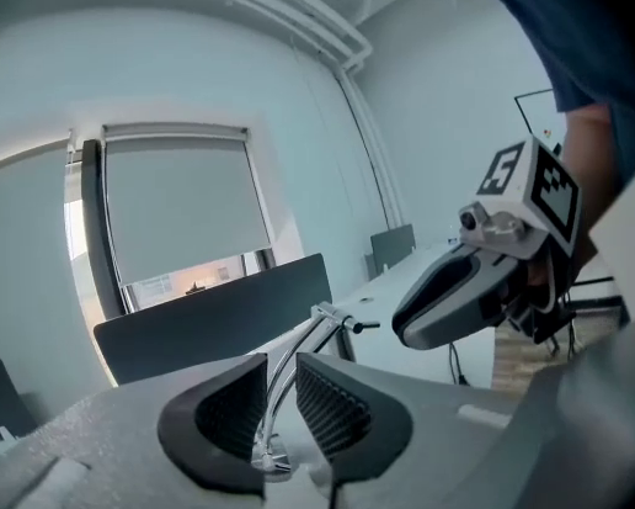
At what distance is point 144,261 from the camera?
521 millimetres

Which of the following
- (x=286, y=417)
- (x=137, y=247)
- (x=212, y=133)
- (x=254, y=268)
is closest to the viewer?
(x=286, y=417)

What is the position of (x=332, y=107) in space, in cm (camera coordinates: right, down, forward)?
(15.7, -119.8, 132.3)

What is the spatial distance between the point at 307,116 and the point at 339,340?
4.359 ft

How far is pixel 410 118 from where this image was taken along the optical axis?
4.829 ft

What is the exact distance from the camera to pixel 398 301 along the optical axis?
2.376 ft

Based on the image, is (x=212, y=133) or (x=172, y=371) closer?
(x=172, y=371)

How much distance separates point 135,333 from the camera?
1.024 feet

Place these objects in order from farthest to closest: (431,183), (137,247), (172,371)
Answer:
(431,183), (137,247), (172,371)

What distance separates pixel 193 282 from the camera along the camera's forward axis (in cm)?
92.0

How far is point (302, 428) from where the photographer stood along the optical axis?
10.01 inches

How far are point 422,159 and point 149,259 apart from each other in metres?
2.062

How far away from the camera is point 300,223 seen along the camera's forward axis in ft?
2.851

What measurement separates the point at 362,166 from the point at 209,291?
1.448 meters

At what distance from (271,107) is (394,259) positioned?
1223 mm

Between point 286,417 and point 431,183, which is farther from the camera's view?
point 431,183

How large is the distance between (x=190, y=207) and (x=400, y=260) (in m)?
1.381

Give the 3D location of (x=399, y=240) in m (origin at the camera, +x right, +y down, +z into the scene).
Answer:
(0.618, -0.104, 1.375)

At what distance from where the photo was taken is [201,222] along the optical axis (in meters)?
0.702

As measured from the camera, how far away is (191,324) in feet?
1.375

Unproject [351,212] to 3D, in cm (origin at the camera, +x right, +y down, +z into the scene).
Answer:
(22.3, -27.3, 120.9)

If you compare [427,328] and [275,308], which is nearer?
[427,328]

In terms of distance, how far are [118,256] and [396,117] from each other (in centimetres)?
226.5
